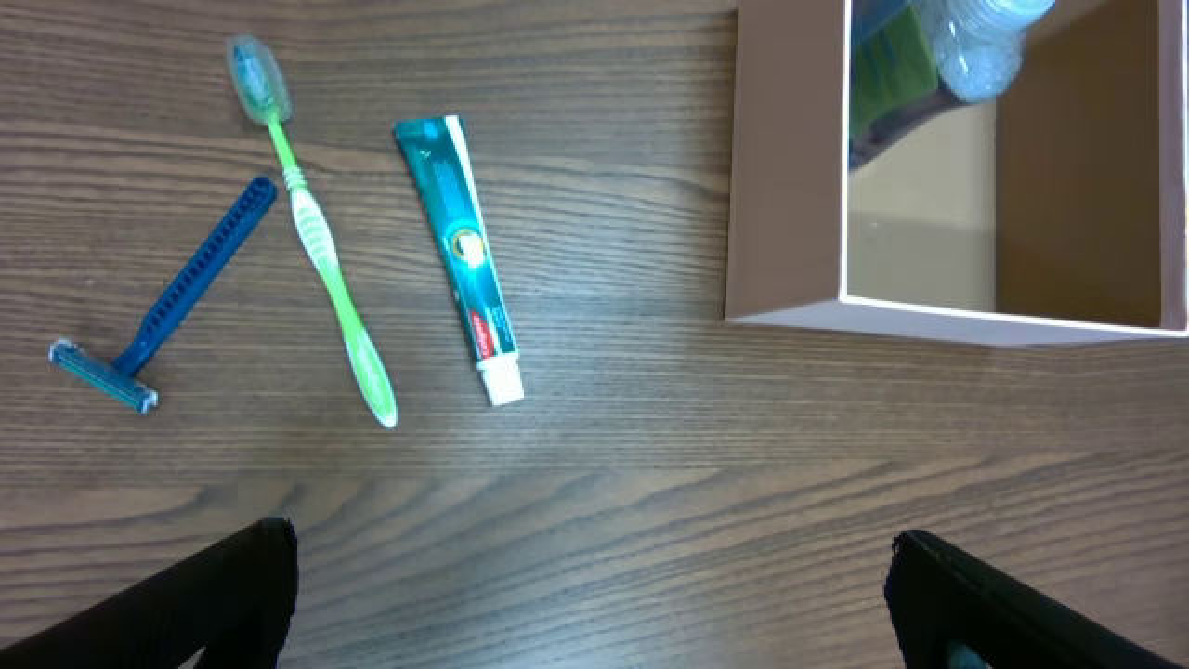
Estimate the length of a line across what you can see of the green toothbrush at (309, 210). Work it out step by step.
Actual size ≈ 18.4 cm
Edges: (240, 36), (395, 422)
Apparent size = √((395 − 240)² + (422 − 36)²) = 416 px
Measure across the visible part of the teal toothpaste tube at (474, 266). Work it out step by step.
Actual size ≈ 14.4 cm
Edges: (425, 119), (518, 398)
Apparent size = √((518 − 425)² + (398 − 119)²) = 294 px
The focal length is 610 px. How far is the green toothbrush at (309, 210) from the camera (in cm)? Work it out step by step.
Depth = focal length × actual size ÷ apparent size = 610 × 18.4 ÷ 416 = 27.0 cm
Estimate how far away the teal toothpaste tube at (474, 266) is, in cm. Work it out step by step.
Depth = focal length × actual size ÷ apparent size = 610 × 14.4 ÷ 294 = 29.9 cm
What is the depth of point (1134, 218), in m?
0.299
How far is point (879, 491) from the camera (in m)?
0.349
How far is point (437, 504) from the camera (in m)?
0.291
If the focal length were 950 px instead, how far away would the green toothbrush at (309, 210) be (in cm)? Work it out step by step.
Depth = focal length × actual size ÷ apparent size = 950 × 18.4 ÷ 416 = 42.0 cm
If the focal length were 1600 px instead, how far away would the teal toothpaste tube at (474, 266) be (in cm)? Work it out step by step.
Depth = focal length × actual size ÷ apparent size = 1600 × 14.4 ÷ 294 = 78.4 cm
